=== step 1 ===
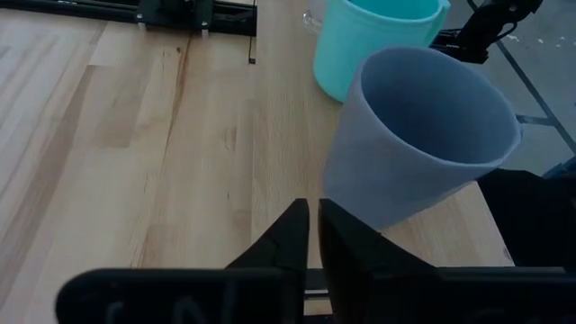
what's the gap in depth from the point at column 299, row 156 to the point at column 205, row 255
approximately 83mm
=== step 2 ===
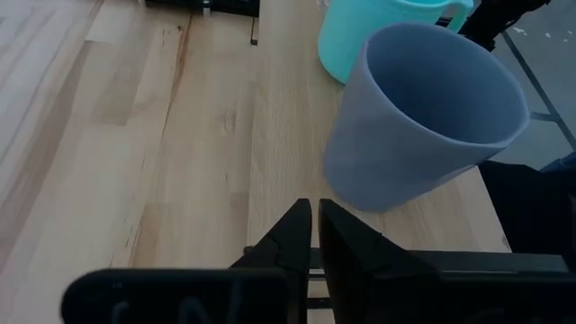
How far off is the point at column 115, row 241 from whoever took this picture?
approximately 305mm
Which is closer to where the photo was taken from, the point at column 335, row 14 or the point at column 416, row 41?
the point at column 416, row 41
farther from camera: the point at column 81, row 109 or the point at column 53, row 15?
the point at column 53, row 15
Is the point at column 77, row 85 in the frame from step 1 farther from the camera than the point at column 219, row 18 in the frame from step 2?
no
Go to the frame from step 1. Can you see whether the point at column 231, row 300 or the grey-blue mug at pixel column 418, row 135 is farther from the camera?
the grey-blue mug at pixel column 418, row 135
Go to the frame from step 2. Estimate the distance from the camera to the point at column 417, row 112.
approximately 194mm
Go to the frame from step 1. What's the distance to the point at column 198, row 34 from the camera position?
approximately 536mm
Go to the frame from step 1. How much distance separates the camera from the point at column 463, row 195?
approximately 251mm
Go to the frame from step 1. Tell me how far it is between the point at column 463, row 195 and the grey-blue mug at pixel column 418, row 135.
approximately 95mm
